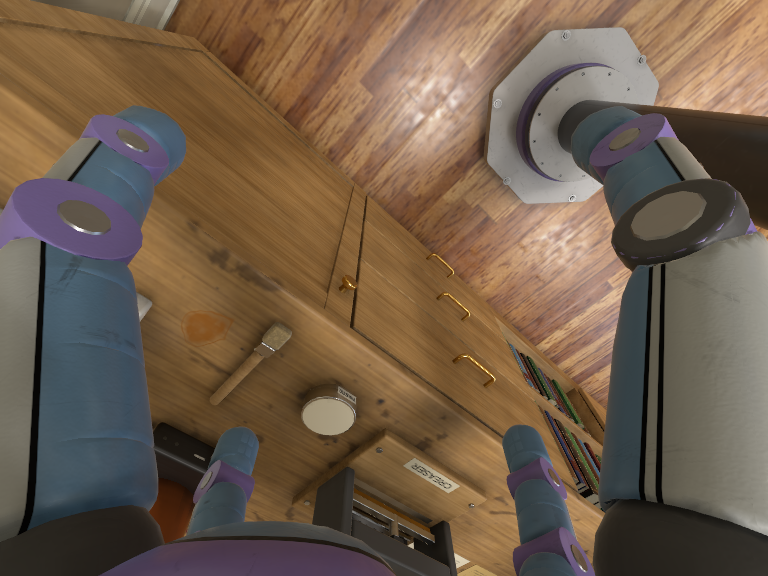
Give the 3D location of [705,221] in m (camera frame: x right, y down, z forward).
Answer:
(0.058, -0.012, 0.068)

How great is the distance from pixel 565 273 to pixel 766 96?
0.802m

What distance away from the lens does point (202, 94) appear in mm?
800

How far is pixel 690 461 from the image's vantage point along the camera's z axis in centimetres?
4.7

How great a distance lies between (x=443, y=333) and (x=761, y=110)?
1335 millimetres

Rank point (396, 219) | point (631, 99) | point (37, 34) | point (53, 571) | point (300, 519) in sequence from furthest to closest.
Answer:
point (396, 219), point (631, 99), point (300, 519), point (37, 34), point (53, 571)

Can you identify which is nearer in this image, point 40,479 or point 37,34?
point 40,479

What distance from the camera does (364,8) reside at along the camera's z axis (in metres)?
1.075

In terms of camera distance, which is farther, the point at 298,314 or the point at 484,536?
the point at 484,536

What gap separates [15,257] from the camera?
0.201ft

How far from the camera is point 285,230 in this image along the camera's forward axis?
646 millimetres

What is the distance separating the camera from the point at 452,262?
1.470m

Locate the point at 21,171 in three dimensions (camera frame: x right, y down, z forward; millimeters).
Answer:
(-403, -130, 416)

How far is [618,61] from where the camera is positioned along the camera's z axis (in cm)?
110.5

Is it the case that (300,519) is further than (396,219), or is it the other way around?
(396,219)

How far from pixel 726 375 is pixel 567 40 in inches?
53.00

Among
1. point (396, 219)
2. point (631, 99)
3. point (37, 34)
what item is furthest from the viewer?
point (396, 219)

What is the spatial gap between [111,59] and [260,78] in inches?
24.06

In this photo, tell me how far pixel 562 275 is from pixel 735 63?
32.12 inches

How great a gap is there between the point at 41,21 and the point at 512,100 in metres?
1.097

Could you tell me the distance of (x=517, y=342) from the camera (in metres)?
1.552

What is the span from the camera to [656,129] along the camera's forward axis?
98mm

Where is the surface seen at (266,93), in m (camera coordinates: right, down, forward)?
(-0.370, -0.612, 1.178)
